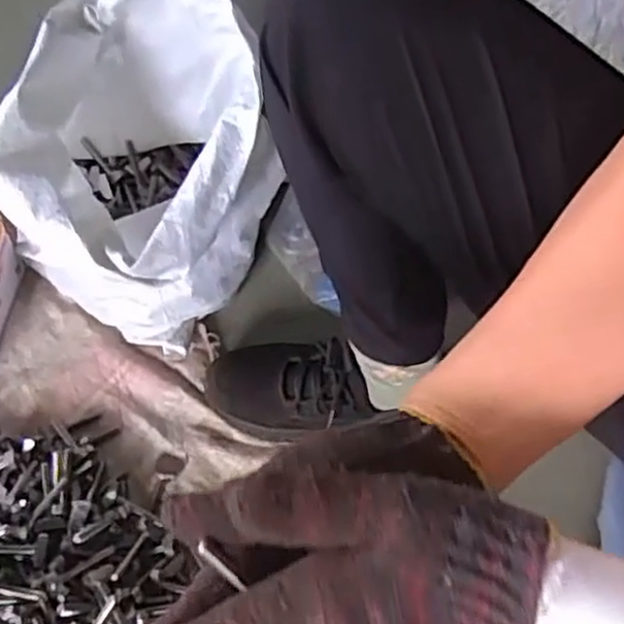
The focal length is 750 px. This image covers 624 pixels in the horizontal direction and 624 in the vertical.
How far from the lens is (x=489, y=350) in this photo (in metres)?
0.326

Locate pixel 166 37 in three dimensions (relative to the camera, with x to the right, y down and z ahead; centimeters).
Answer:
(-12.6, -23.8, 64.0)

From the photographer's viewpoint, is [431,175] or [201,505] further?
[431,175]

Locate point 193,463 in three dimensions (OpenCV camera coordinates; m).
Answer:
(-0.109, 0.138, 0.682)

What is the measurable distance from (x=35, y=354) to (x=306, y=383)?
0.934 ft

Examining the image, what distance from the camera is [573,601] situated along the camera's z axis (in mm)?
259

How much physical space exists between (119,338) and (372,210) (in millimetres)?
377

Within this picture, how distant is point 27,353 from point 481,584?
23.12 inches

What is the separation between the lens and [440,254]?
468 mm

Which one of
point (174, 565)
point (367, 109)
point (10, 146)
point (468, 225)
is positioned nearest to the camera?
point (367, 109)

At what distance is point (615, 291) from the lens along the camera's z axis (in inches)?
12.39

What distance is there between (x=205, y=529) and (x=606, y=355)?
181mm

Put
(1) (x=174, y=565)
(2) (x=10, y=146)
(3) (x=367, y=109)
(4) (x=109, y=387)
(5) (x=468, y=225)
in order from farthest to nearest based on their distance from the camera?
1. (4) (x=109, y=387)
2. (1) (x=174, y=565)
3. (2) (x=10, y=146)
4. (5) (x=468, y=225)
5. (3) (x=367, y=109)

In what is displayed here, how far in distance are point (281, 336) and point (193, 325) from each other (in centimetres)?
8.8

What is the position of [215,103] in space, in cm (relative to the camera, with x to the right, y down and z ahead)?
(-8.7, -18.6, 66.2)

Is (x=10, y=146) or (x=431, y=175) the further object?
(x=10, y=146)

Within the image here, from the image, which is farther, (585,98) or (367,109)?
(585,98)

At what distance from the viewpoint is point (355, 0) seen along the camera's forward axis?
405 mm

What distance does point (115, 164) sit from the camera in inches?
29.96

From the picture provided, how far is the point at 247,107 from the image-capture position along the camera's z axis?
56.8 cm

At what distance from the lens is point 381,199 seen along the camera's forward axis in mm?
449

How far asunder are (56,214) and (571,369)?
393 millimetres

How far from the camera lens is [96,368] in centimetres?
71.4
